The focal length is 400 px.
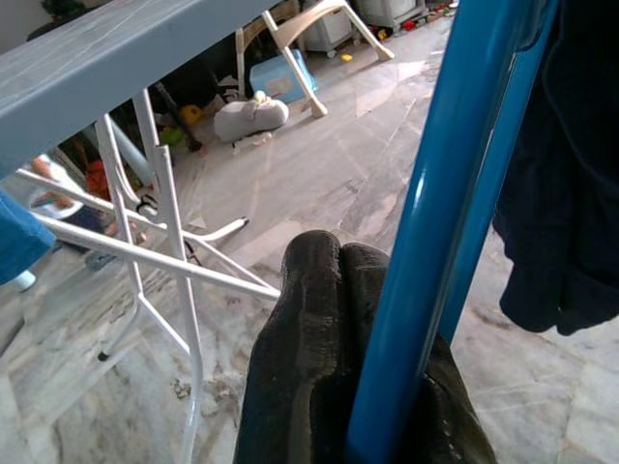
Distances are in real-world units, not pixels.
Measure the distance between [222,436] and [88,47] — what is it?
2.508 feet

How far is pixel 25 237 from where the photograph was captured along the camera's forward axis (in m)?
0.307

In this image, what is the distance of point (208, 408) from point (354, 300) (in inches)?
37.48

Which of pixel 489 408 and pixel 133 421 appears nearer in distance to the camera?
pixel 489 408

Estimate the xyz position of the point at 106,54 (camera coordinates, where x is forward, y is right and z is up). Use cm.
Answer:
(37.8, -20.1, 17.2)

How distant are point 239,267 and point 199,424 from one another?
0.369m

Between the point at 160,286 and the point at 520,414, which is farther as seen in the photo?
the point at 160,286

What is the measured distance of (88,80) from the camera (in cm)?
37.0

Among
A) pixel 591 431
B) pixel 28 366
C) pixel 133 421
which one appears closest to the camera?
pixel 591 431

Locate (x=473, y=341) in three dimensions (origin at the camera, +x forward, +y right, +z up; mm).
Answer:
(812, 334, -230)

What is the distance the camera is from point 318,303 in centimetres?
6.6

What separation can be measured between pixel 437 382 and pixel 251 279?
35.65 inches

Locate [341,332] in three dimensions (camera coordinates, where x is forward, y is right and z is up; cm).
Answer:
(6.3, 0.5, -1.6)

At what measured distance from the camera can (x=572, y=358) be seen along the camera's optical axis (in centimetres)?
73.0

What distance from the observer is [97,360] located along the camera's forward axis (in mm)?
1127

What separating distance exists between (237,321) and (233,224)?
0.360 m

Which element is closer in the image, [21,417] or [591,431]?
[591,431]

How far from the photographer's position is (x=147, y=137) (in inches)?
25.94

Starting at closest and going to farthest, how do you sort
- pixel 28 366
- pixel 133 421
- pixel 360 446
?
1. pixel 360 446
2. pixel 133 421
3. pixel 28 366

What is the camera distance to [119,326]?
1.200 meters

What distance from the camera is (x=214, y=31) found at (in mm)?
436

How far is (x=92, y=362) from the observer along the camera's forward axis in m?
1.124

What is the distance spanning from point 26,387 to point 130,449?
505mm
